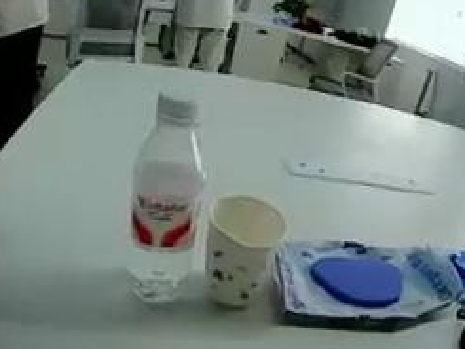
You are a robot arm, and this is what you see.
If the photo is rotated 180 degrees, on which side of the paper cup does the bottle at (x=169, y=171) appear, left or right?
Answer: Right
After swapping the bottle at (x=169, y=171) with the paper cup, is the paper cup on the left or right side of the bottle at (x=169, y=171), as seen by the camera?
Answer: Left
Which has less clearance from the photo's top edge, the paper cup or the bottle at (x=169, y=171)?
Answer: The bottle
